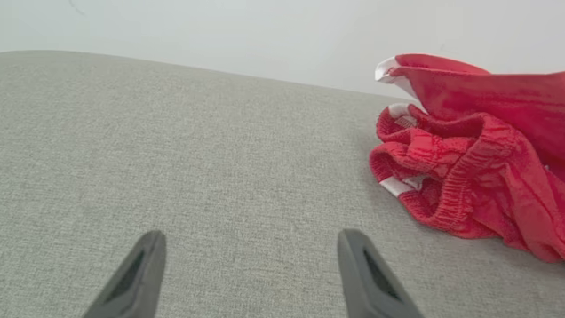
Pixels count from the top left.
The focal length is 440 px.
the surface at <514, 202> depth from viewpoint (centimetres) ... 24.6
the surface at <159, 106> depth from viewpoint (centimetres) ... 35.9
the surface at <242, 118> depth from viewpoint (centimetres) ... 35.7
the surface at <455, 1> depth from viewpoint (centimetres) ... 61.2
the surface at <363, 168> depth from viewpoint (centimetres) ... 31.5
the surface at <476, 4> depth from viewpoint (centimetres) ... 61.4
